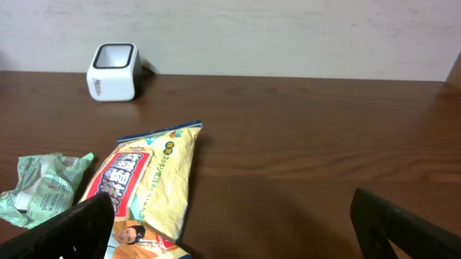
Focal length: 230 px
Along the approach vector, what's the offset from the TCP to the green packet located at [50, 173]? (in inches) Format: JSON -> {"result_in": 5.5}
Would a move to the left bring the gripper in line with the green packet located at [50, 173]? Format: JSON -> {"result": true}
